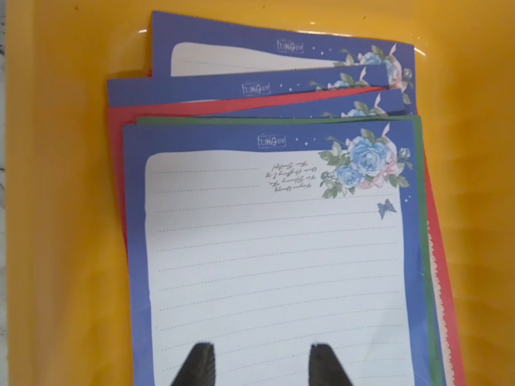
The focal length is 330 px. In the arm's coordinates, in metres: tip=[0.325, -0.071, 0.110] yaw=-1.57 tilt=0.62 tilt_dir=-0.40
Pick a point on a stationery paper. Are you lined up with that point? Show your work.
Stationery paper: pixel (239, 284)
Going straight down, the gripper lands at: (215, 284)
Offset right in the image ~ 0.014 m
Offset up in the image ~ -0.001 m
Image right, in the arm's axes = (cos(yaw), sin(yaw)) = (cos(-1.57), sin(-1.57)) = (0.001, -1.000)
Image up, in the arm's axes = (-sin(yaw), cos(yaw)) = (1.000, 0.001)
Move = offset right * image right + offset up * image up = 0.014 * (0.001, -1.000) + (-0.001) * (1.000, 0.001) = (-0.001, -0.014) m
New position = tip + move = (0.325, -0.071) + (-0.001, -0.014) = (0.324, -0.085) m
Distance to move = sqrt((-0.001)**2 + (-0.014)**2) = 0.014 m
Lined up (within 0.02 m)? 0.014 < 0.02, so yes
